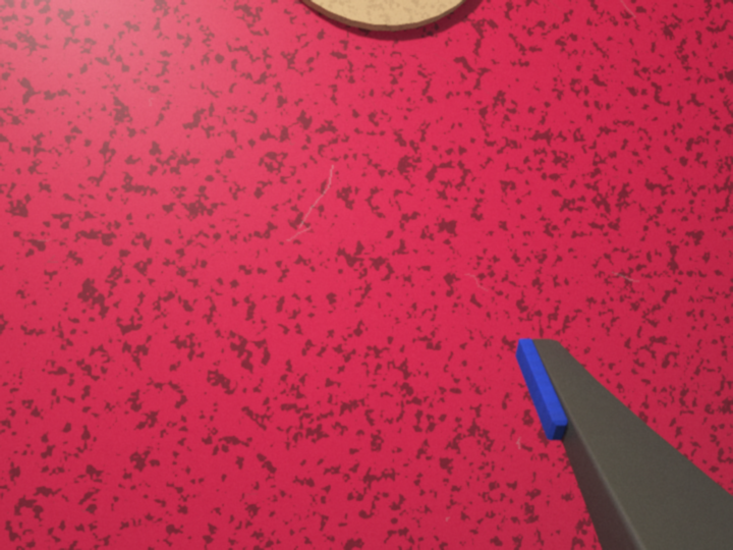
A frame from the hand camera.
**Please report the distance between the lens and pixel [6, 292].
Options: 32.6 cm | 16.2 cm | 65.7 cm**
16.2 cm

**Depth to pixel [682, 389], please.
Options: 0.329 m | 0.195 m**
0.195 m

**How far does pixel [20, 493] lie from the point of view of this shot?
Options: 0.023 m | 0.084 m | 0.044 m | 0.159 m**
0.159 m

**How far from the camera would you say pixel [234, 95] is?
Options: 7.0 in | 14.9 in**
7.0 in

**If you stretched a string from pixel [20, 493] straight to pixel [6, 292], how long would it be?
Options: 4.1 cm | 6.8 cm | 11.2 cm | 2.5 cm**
6.8 cm

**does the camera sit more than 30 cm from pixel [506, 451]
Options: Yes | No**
No

